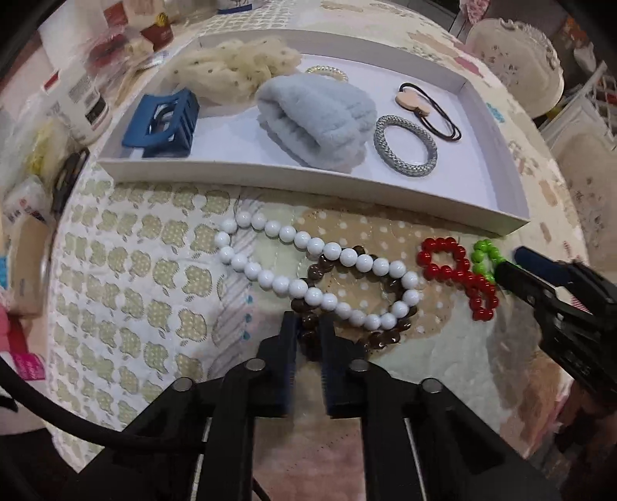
Range to pixel (417, 250)? Use centimetres. Digits only.

14.3

Verify: the pale blue fluffy scrunchie @ (320, 120) has smaller depth from the camera than the cream scrunchie @ (235, 65).

Yes.

distance camera pixel (369, 75)
Use centimetres. Digits only.

19.3

How far do you reckon the white tray @ (270, 174) is from the cream scrunchie @ (235, 65)? Use centimetres. Digits only.

12.0

